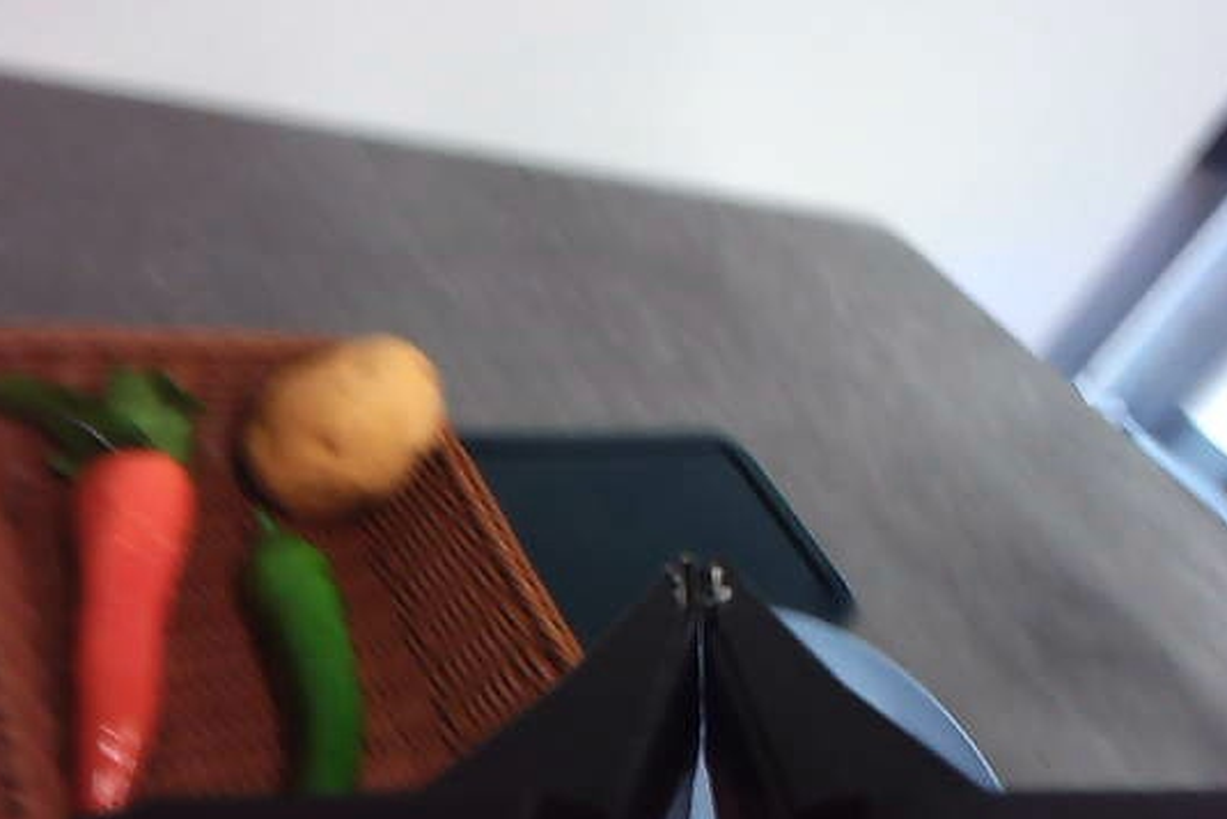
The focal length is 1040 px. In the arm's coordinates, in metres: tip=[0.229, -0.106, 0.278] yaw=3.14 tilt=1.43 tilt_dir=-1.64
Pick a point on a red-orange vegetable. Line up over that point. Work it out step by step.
Red-orange vegetable: pixel (127, 602)
Where the gripper would land: below the image
Gap right in the image ~ -0.111 m
Gap up in the image ~ 0.169 m
Image right, in the arm's axes = (cos(yaw), sin(yaw)) = (cos(3.14), sin(3.14)) = (-1.000, 0.002)
Image up, in the arm's axes = (-sin(yaw), cos(yaw)) = (-0.002, -1.000)
Move = gap right * image right + gap up * image up = -0.111 * (-1.000, 0.002) + 0.169 * (-0.002, -1.000) = (0.111, -0.169) m
Target = tip + move = (0.229, -0.106) + (0.111, -0.169) = (0.340, -0.275) m
Distance to move = sqrt(0.111**2 + (-0.169)**2) = 0.202 m
Lined up already (within 0.02 m)? 0.202 >= 0.02, so no
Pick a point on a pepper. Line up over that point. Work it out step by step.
Pepper: pixel (308, 652)
Where the gripper would land: below the image
Gap right in the image ~ -0.050 m
Gap up in the image ~ 0.175 m
Image right, in the arm's axes = (cos(yaw), sin(yaw)) = (cos(3.14), sin(3.14)) = (-1.000, 0.002)
Image up, in the arm's axes = (-sin(yaw), cos(yaw)) = (-0.002, -1.000)
Move = gap right * image right + gap up * image up = -0.050 * (-1.000, 0.002) + 0.175 * (-0.002, -1.000) = (0.050, -0.175) m
Target = tip + move = (0.229, -0.106) + (0.050, -0.175) = (0.279, -0.281) m
Distance to move = sqrt(0.050**2 + (-0.175)**2) = 0.182 m
Lined up already (within 0.02 m)? 0.182 >= 0.02, so no
